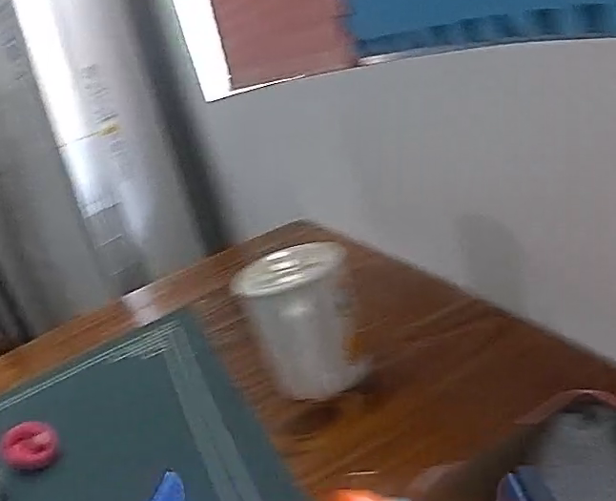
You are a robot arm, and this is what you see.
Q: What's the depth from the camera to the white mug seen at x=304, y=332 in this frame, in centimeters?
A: 41.3 cm
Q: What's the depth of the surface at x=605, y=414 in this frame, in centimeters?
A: 25.4 cm
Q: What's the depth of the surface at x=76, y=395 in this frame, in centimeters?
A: 59.1 cm
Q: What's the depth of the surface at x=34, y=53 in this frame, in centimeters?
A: 124.3 cm
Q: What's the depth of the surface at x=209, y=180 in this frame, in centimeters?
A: 162.6 cm
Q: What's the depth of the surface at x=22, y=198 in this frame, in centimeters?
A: 149.6 cm
